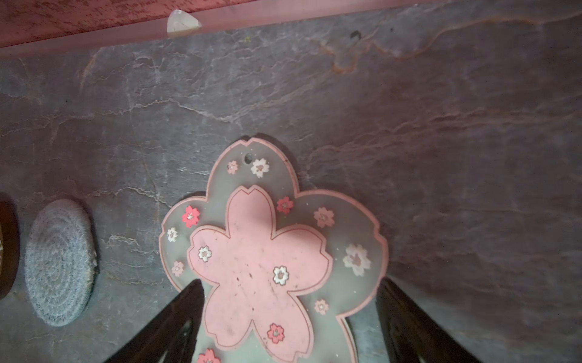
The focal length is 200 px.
**Is the pink flower coaster at (271,261) positioned less than 4.4 cm from the arm's fingertips? Write 1 for yes and 0 for no.**
1

